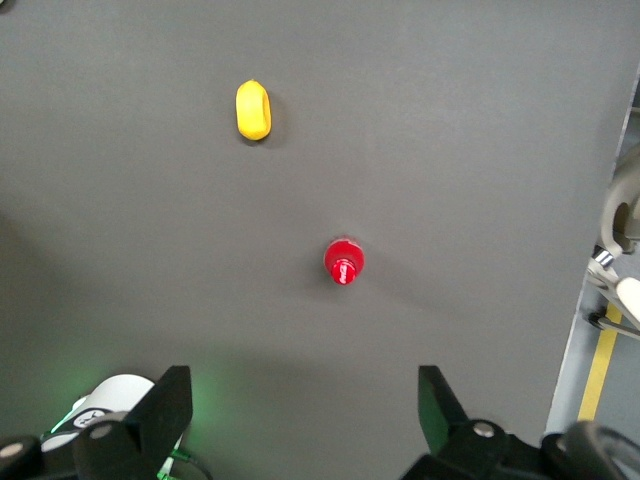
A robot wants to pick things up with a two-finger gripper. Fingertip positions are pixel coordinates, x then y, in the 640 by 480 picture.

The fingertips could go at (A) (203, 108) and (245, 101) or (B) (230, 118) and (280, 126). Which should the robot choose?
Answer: B

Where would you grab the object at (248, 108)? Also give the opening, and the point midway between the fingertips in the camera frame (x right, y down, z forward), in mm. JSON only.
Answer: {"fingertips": [[234, 113], [276, 112]], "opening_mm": 62, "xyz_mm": [-102, -189, 568]}

